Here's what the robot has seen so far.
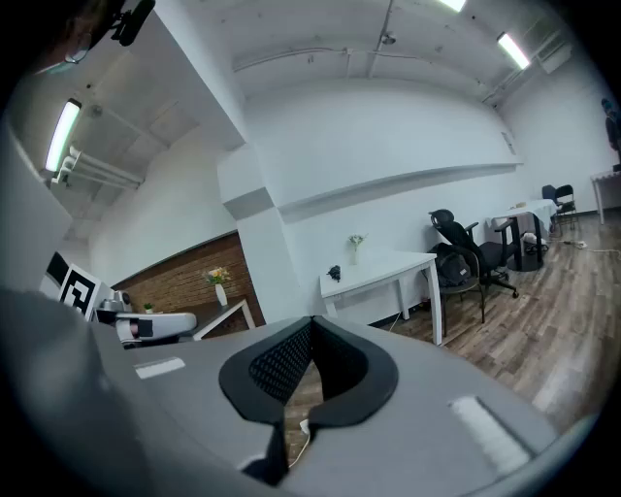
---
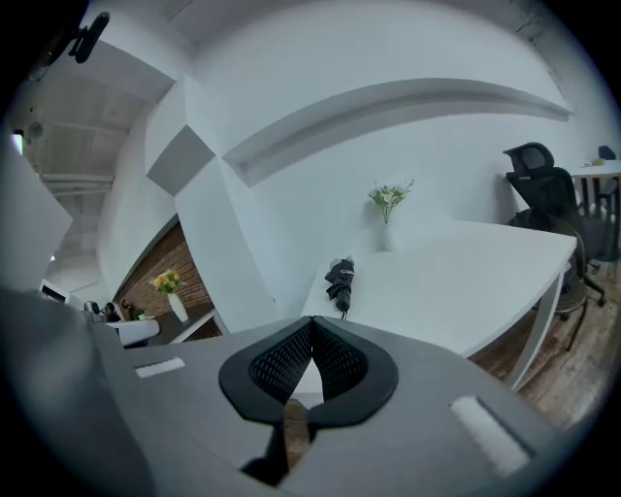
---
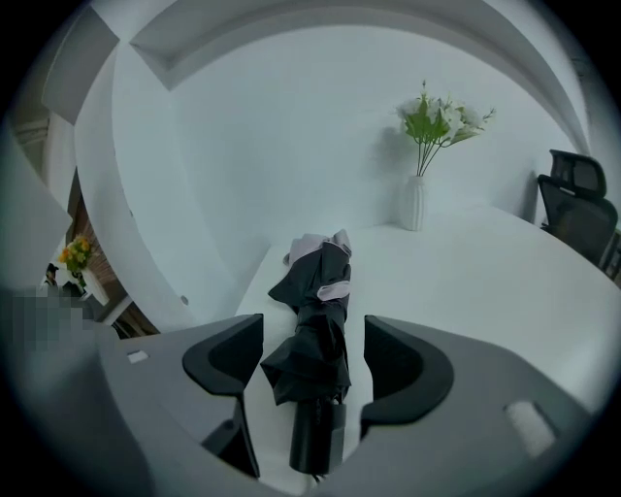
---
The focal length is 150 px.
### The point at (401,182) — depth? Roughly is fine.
1 foot

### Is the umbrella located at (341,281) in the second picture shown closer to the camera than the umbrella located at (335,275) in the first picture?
Yep

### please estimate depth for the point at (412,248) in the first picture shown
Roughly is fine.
4 feet

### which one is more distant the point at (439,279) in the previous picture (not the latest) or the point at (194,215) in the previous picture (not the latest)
The point at (194,215) in the previous picture (not the latest)

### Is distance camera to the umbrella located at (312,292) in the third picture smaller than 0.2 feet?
Nope

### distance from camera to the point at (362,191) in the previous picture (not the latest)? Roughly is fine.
2 feet

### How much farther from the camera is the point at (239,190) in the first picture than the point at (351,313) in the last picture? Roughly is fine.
3 feet

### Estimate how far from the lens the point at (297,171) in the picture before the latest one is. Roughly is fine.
2 feet

